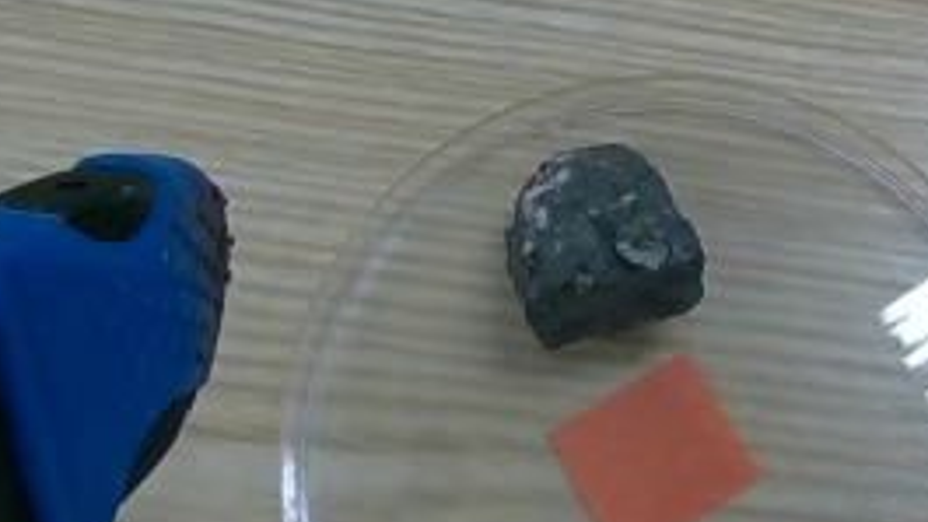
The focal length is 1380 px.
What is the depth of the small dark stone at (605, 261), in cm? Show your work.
Physical size: about 2.4 cm
Edges: (574, 153), (625, 328)
Size in pixels = sqrt((625 - 574)^2 + (328 - 153)^2) = 182 px
Distance from the camera = focal length * physical size / size in pixels = 1380 * 2.4 / 182 = 18.2 cm
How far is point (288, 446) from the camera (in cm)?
18.0
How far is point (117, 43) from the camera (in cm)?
20.0
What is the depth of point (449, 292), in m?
0.19
